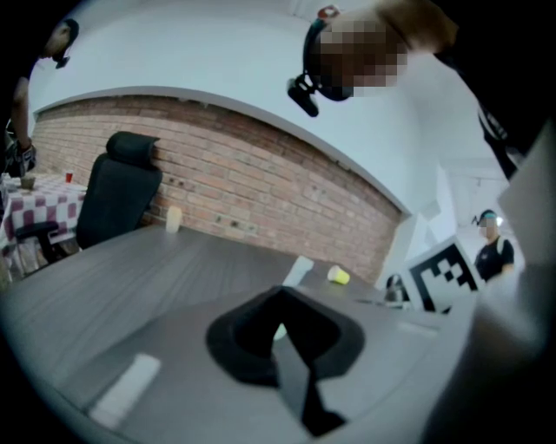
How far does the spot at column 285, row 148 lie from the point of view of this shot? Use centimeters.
Roughly 65.8 cm.
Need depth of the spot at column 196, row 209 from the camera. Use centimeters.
Roughly 59.0 cm.
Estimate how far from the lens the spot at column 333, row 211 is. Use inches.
Roughly 31.5 in.
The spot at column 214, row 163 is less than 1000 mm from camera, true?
Yep.
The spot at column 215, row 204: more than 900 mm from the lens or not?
Nope.
